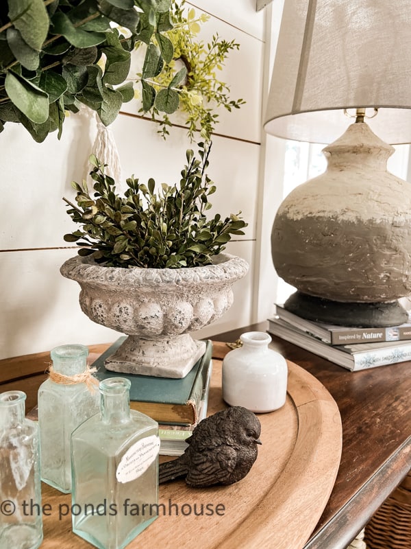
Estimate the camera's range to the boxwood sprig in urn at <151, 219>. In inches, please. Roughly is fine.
32 inches.
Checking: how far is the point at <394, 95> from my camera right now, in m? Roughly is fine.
0.97 metres.
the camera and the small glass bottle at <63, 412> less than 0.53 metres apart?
No.
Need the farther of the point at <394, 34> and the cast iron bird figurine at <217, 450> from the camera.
The point at <394, 34>.
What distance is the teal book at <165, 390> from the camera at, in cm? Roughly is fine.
75 centimetres.
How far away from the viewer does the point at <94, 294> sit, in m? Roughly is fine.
0.76 metres.
